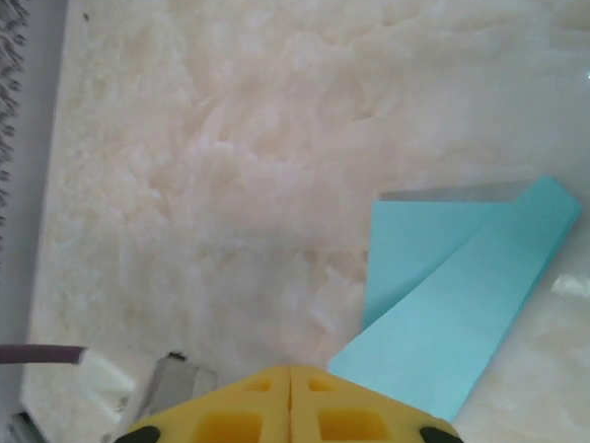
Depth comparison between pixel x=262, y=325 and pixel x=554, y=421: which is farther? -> pixel x=262, y=325
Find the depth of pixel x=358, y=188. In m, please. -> about 0.194 m
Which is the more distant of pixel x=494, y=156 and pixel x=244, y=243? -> pixel x=244, y=243
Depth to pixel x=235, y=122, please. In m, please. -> about 0.261 m
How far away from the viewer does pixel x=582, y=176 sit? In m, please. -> about 0.135 m
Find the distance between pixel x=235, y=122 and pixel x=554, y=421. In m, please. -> about 0.224 m
